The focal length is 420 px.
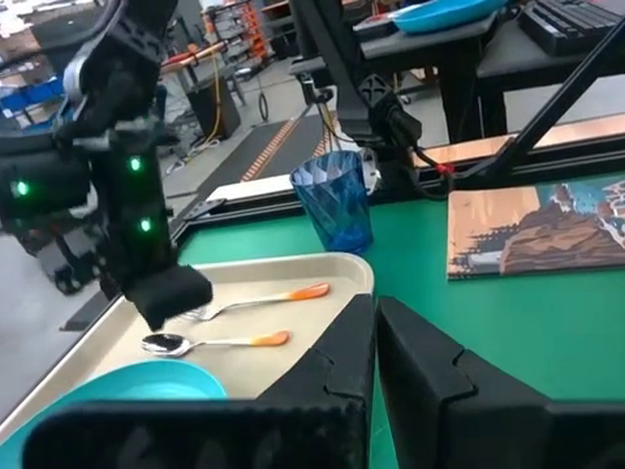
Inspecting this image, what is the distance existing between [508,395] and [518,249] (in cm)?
42.2

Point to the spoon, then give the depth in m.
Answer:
(215, 343), 0.472 m

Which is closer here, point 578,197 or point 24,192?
point 24,192

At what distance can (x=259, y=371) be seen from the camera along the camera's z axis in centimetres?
41.7

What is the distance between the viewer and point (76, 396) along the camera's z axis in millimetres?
417

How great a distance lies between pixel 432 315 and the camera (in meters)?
0.405

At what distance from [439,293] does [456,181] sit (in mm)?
208

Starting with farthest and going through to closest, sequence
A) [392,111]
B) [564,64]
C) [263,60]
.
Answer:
1. [263,60]
2. [564,64]
3. [392,111]

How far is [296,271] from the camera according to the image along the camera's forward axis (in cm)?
52.5

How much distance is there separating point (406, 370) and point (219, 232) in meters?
0.664

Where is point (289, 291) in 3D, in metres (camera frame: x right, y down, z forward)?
(-0.027, 0.068, 0.512)

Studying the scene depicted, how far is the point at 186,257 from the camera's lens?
676 mm

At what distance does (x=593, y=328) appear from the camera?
33.3cm

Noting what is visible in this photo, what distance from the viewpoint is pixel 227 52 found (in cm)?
537.4

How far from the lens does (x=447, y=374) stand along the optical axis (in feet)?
0.209

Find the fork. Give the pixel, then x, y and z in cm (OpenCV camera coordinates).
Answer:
[258,301], at (-6.4, 8.1, 51.1)

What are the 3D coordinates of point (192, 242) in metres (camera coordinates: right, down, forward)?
(-0.200, 0.014, 0.715)

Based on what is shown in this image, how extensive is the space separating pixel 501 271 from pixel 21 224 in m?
0.427

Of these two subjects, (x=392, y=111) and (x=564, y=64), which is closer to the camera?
(x=392, y=111)
